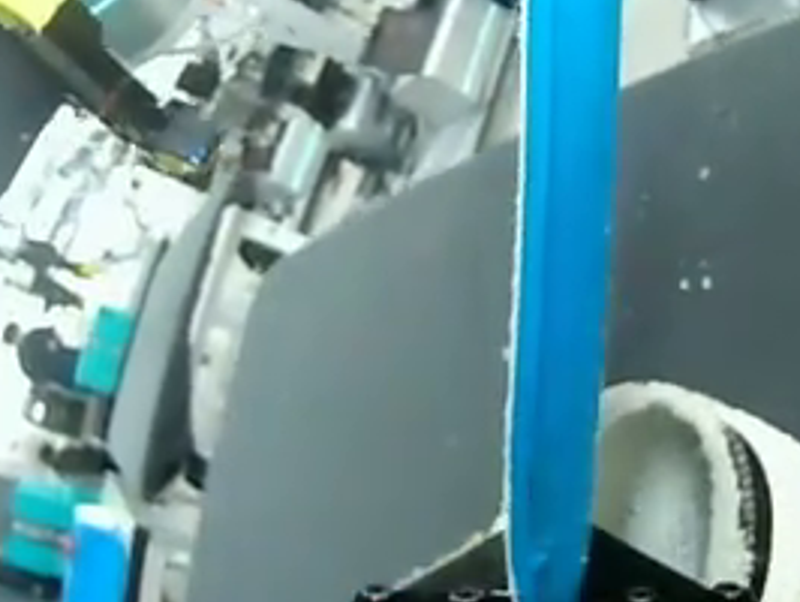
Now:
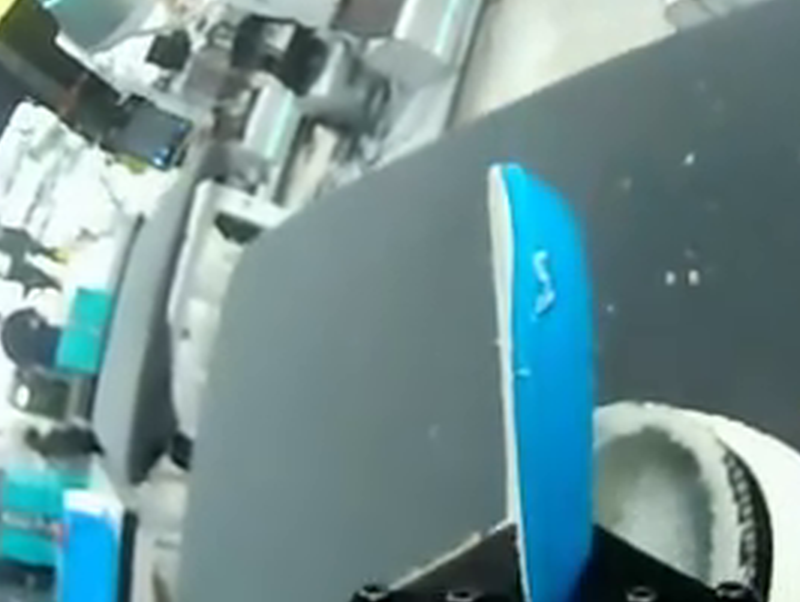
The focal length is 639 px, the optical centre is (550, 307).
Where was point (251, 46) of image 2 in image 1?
[280, 78]
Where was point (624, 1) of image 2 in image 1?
[649, 40]
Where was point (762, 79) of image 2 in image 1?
[774, 98]
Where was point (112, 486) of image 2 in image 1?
[125, 502]
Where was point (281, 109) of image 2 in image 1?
[308, 143]
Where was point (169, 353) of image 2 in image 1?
[188, 376]
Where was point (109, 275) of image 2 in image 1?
[131, 297]
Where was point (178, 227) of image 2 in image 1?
[203, 251]
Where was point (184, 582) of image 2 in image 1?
[192, 595]
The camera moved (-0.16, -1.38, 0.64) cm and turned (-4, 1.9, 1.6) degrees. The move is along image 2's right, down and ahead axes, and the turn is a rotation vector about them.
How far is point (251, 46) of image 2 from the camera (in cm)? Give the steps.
In image 1: (280, 78)
Lens distortion: too large to triangulate
Depth by eye ≈ 294.0 cm
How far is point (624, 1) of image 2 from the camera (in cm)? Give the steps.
In image 1: (649, 40)
Lens distortion: too large to triangulate
Depth by eye ≈ 148.2 cm
